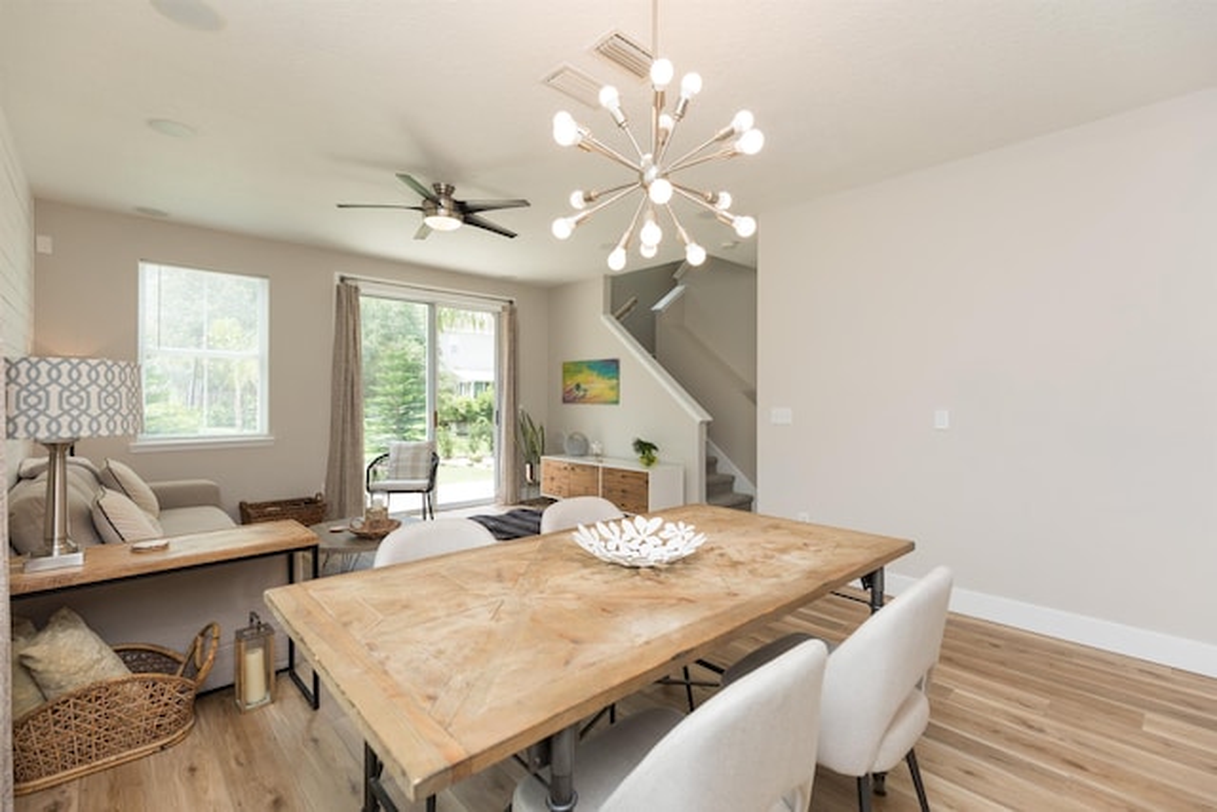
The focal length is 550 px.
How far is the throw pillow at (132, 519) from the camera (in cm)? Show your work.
Edge pixels: (92, 521), (158, 521)
Actual span ≈ 28.4 cm
Span in pixels = 158 - 92 = 66 px
Distance from the camera = focal length * actual span / span in pixels = 550 * 28.4 / 66 = 236.7 cm
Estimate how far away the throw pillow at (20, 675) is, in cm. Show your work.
Edge pixels: (23, 619), (22, 716)
Actual span ≈ 31.6 cm
Span in pixels = sqrt((23 - 22)^2 + (716 - 619)^2) = 97 px
Distance from the camera = focal length * actual span / span in pixels = 550 * 31.6 / 97 = 179.2 cm
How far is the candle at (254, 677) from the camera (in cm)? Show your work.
Edge pixels: (251, 649), (256, 706)
Actual span ≈ 22.7 cm
Span in pixels = sqrt((256 - 251)^2 + (706 - 649)^2) = 57 px
Distance from the camera = focal length * actual span / span in pixels = 550 * 22.7 / 57 = 219.0 cm
